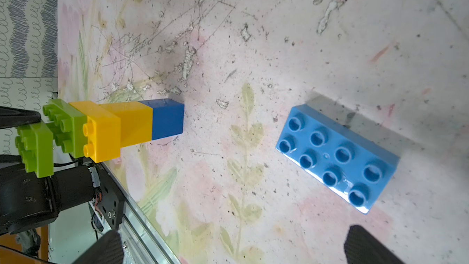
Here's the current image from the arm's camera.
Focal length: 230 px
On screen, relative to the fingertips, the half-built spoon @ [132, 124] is higher.
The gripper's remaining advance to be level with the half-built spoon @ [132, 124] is 0.12 metres.
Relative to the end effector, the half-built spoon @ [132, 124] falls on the left.
